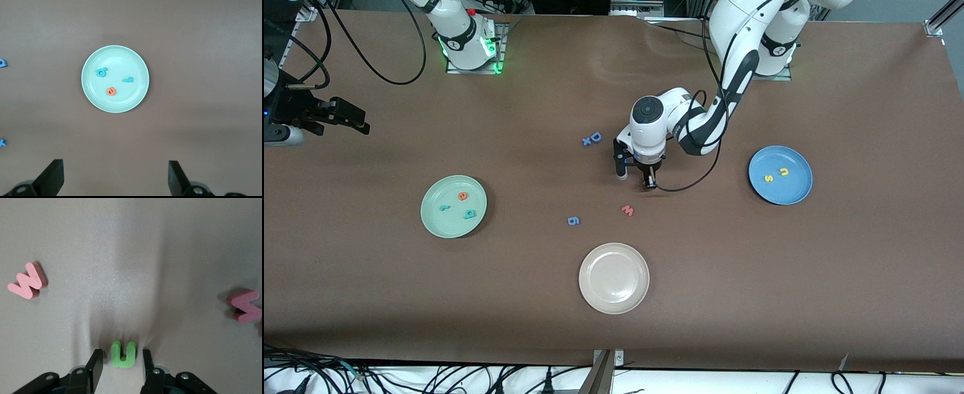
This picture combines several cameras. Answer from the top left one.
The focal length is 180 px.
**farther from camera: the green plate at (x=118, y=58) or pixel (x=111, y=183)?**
Pixel (x=111, y=183).

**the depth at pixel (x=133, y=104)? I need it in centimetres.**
54.1 centimetres.

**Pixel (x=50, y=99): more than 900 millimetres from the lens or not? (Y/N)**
N.

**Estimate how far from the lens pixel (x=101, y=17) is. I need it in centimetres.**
51.7 centimetres.

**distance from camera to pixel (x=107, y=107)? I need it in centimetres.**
54.9 centimetres.

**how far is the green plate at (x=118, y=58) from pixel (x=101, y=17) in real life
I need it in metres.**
0.126 metres.

